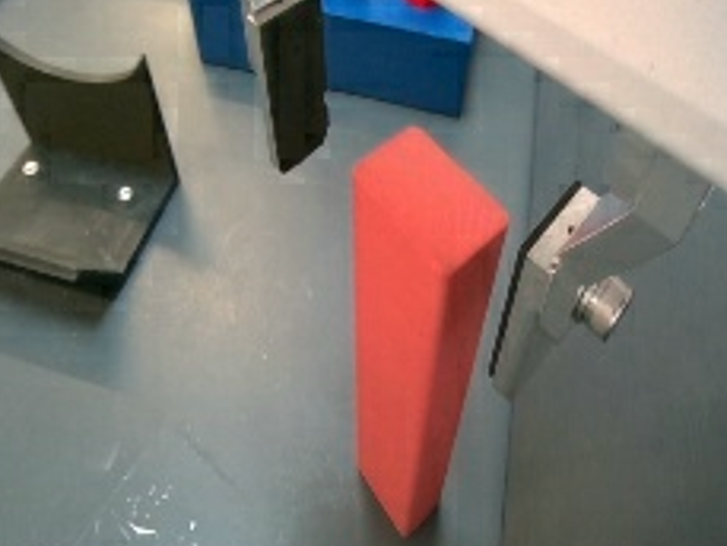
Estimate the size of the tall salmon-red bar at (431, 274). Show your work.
True size: about 13.7 cm
Endpoints: (429, 140), (435, 502)
Size in the image = sqrt((435 - 429)^2 + (502 - 140)^2) = 362 px
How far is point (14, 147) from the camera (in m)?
0.38
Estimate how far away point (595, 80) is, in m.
0.07
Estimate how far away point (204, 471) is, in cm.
26.1
